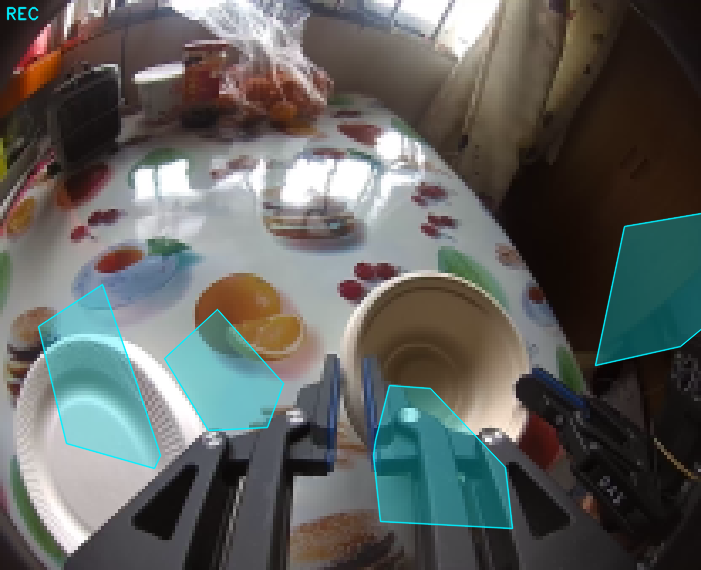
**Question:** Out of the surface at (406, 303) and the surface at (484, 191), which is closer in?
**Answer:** surface at (406, 303)

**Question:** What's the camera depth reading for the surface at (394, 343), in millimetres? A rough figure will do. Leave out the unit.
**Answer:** 176

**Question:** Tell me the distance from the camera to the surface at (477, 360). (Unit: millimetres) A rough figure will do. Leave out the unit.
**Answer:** 176

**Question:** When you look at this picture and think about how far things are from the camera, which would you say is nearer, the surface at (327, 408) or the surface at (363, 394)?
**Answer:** surface at (327, 408)

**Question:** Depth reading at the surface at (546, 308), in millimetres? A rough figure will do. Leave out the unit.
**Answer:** 295

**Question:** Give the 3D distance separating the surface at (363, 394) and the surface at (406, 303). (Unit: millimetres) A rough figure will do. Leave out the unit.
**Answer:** 78

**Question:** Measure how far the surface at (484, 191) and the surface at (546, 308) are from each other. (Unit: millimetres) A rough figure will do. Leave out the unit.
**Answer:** 354

